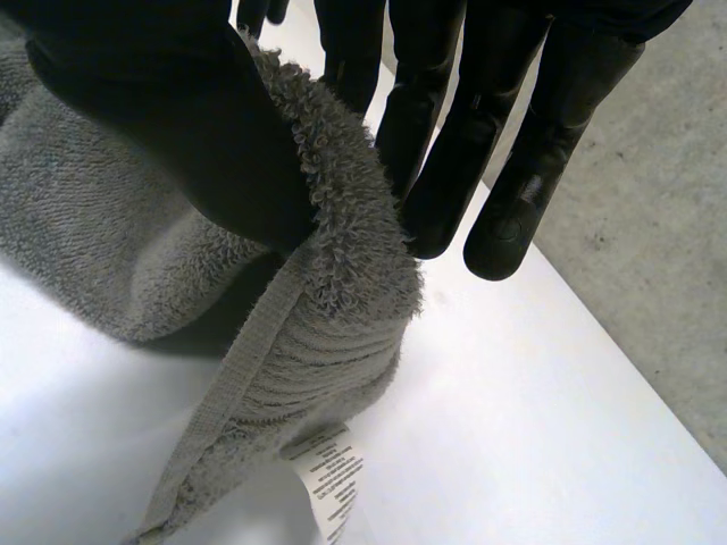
Comparing the spot at pixel column 28, row 308 and the spot at pixel column 453, row 277, the smaller distance from the camera belongs to the spot at pixel column 28, row 308.
When the white printed label near column 331, row 478 and the spot at pixel column 343, row 31 are compared by distance to the camera, the closer is the spot at pixel column 343, row 31.
The distance between the camera and the spot at pixel column 467, row 394 comes out to 342 mm.
The Euclidean distance from the spot at pixel column 28, row 308 to the white printed label near column 331, row 478 measures 164 mm.
Of the two, the spot at pixel column 621, row 192 and the spot at pixel column 106, row 217, the one nearest the camera is the spot at pixel column 106, row 217.
The spot at pixel column 148, row 321 sits 209 mm from the camera.
Between the spot at pixel column 106, row 217 and the spot at pixel column 467, row 394, the distance is 270 mm.
The distance separating the spot at pixel column 453, row 277 and the spot at pixel column 148, row 321 is roughly 314 mm.
